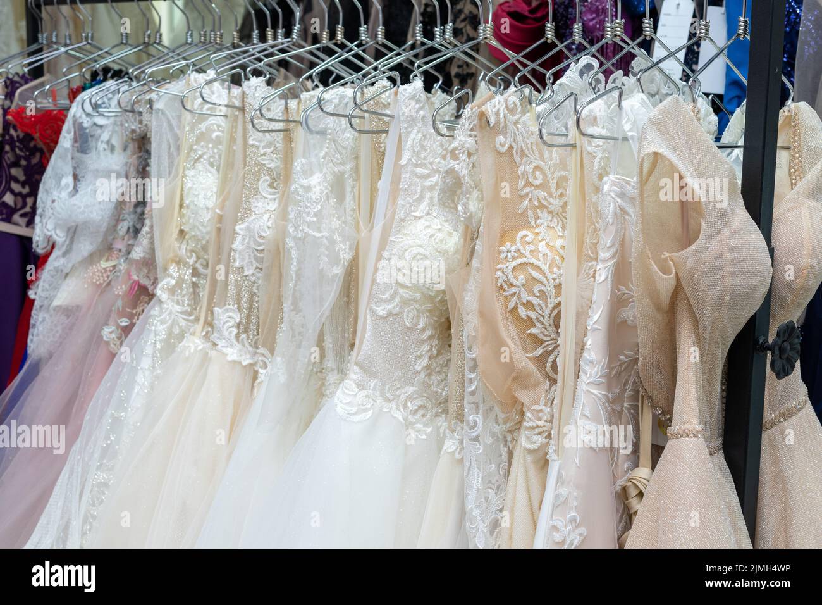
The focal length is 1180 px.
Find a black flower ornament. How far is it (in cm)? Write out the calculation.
Position in the image: (783, 349)
Endpoints: (778, 380), (788, 321)
Span in pixels = sqrt((788 - 778)**2 + (380 - 321)**2) = 60 px
Real span ~ 6.7 cm
Distance from the camera = focal length * real span / span in pixels = 1180 * 6.7 / 60 = 131.8 cm
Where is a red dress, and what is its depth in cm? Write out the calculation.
Position in the image: (48, 142)
Endpoints: (8, 383), (43, 112)
Span in pixels = sqrt((43 - 8)**2 + (383 - 112)**2) = 273 px
Real span ~ 47.8 cm
Distance from the camera = focal length * real span / span in pixels = 1180 * 47.8 / 273 = 206.6 cm
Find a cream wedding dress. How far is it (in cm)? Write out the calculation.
Position in the image: (385, 374)
Endpoints: (339, 546), (421, 85)
Span in pixels = sqrt((421 - 339)**2 + (546 - 85)**2) = 468 px
Real span ~ 63.5 cm
Distance from the camera = focal length * real span / span in pixels = 1180 * 63.5 / 468 = 160.1 cm
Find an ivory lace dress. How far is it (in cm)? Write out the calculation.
Position in the image: (155, 324)
Endpoints: (73, 545), (218, 90)
Span in pixels = sqrt((218 - 73)**2 + (545 - 90)**2) = 478 px
Real span ~ 74.9 cm
Distance from the camera = focal length * real span / span in pixels = 1180 * 74.9 / 478 = 184.9 cm
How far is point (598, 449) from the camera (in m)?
1.388
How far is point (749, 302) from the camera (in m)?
1.305
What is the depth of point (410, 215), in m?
1.595
